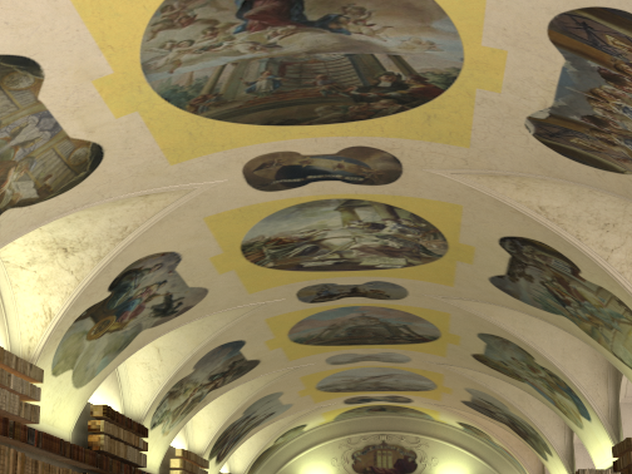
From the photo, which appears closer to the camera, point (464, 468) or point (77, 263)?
point (77, 263)

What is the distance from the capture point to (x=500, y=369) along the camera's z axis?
29232 mm

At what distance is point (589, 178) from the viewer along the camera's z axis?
592 inches

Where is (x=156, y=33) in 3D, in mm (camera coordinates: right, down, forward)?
(-1799, -2300, 12379)

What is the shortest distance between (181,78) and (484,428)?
94.9ft

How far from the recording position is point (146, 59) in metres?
12.9

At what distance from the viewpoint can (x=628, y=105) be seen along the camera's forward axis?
12646 mm

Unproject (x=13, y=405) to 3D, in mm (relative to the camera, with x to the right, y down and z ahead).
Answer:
(-4717, 2638, 17038)

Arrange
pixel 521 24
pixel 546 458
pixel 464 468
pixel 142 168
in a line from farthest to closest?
pixel 464 468 > pixel 546 458 > pixel 142 168 > pixel 521 24

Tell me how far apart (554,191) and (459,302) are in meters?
7.92

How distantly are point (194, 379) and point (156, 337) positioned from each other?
4772mm

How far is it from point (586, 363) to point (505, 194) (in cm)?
929

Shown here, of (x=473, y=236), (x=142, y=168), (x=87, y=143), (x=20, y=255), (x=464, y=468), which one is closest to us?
(x=87, y=143)

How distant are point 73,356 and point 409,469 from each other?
2478 cm

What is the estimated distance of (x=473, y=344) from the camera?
91.4 ft

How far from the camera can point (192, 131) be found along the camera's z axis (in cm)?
1510

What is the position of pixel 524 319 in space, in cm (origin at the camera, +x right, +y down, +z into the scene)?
(445, 176, 2460)

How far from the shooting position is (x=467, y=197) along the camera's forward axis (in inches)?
695

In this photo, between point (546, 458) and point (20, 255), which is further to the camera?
point (546, 458)

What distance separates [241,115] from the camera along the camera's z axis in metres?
15.0

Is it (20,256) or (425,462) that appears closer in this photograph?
(20,256)

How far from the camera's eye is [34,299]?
18538 mm

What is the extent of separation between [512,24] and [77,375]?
12.1 m
